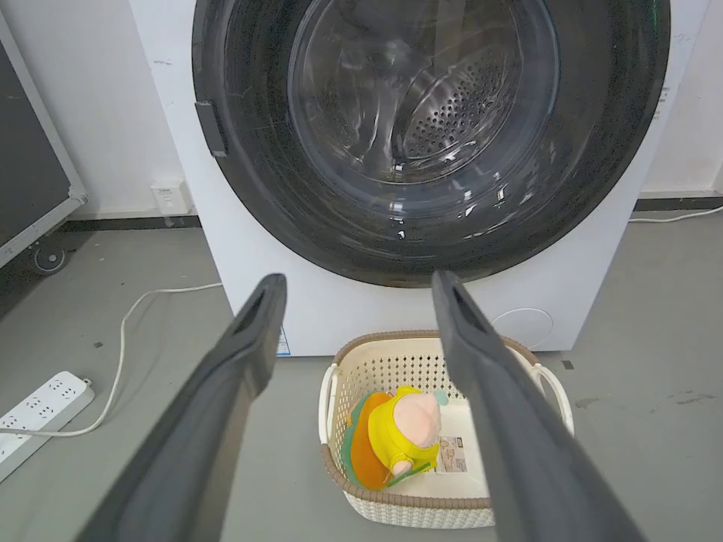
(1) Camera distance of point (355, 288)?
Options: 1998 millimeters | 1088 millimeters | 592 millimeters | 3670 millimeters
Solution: 592 millimeters
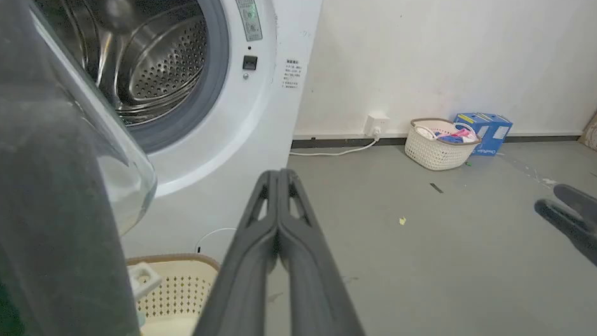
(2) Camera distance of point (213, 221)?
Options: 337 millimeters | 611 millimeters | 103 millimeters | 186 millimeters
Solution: 611 millimeters
